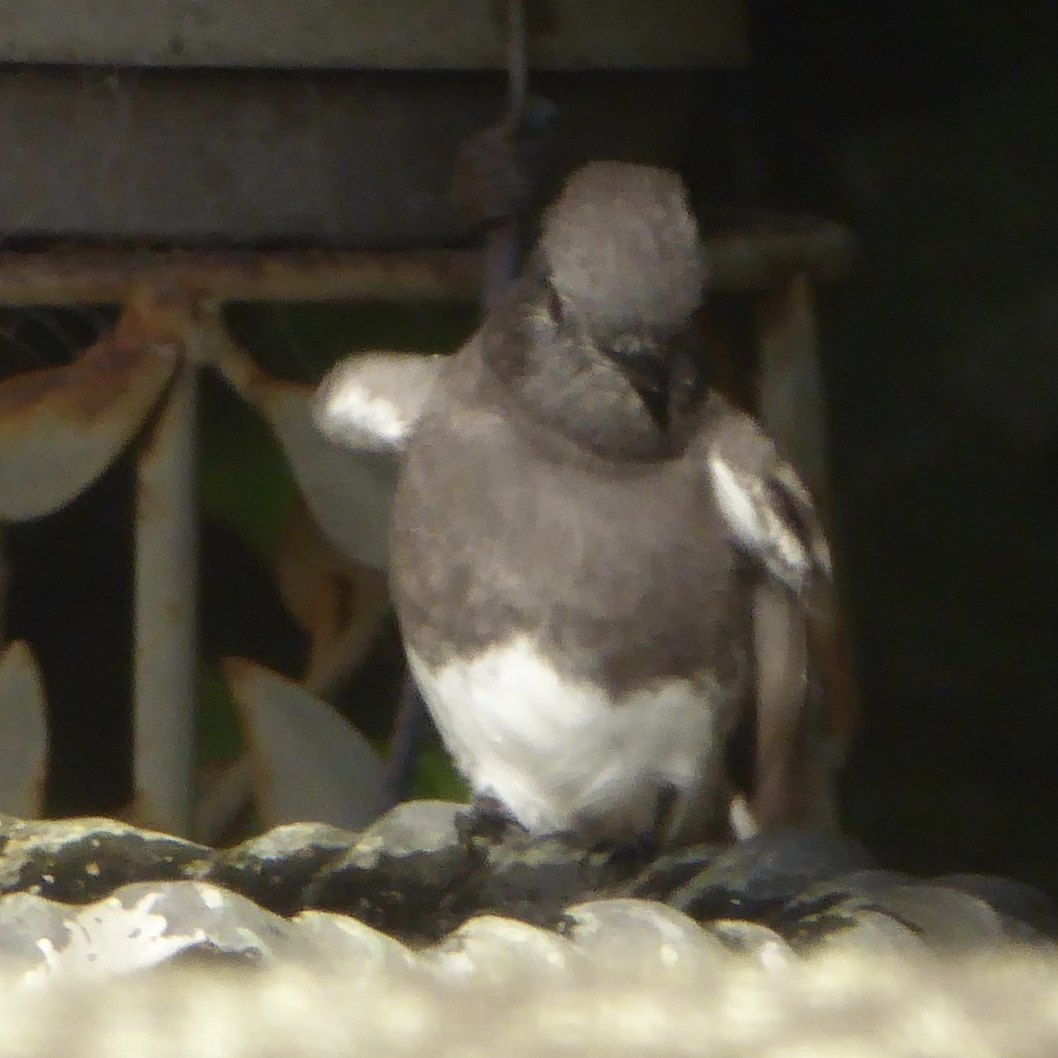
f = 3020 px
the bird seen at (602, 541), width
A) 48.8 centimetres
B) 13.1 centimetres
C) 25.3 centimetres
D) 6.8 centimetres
D)
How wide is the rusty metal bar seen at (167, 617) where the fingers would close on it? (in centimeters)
1.0 centimetres
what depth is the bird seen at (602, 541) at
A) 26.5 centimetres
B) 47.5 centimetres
B)
